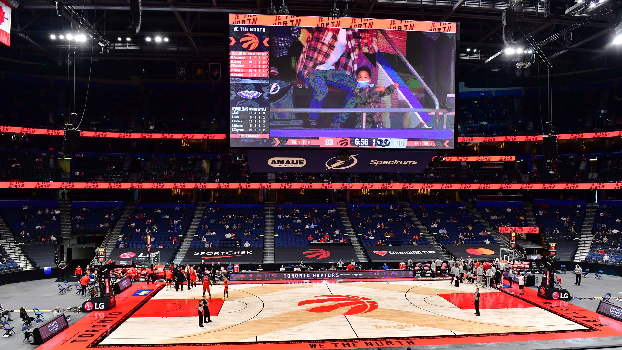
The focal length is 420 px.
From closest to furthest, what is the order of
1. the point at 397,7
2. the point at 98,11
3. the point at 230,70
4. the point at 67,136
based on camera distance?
1. the point at 230,70
2. the point at 67,136
3. the point at 397,7
4. the point at 98,11

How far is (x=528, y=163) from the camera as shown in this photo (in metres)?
47.4

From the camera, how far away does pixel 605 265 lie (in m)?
32.2

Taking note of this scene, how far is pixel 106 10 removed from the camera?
1224 inches

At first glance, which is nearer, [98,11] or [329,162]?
[329,162]

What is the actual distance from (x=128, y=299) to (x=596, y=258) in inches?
1343

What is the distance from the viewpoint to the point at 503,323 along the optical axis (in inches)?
723

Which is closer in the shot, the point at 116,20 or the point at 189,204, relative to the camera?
the point at 116,20

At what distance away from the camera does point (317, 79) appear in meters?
15.2

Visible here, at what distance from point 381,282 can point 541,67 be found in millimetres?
31622

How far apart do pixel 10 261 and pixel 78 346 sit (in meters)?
19.3

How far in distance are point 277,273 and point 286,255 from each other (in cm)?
556

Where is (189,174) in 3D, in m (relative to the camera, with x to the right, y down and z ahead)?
(-12.03, -0.05, 42.00)

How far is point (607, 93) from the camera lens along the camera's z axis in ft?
149

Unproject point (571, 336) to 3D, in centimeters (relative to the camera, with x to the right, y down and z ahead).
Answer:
(1012, 629, 1650)

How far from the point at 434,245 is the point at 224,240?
1851 centimetres

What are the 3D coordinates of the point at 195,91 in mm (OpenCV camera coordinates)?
(-13638, -9889, 50156)

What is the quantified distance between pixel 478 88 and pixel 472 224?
59.5ft

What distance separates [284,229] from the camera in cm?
3900

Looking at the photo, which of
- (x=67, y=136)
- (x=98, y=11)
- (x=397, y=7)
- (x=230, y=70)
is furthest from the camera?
(x=98, y=11)

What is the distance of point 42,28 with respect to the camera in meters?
33.3

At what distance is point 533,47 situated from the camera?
2562 centimetres
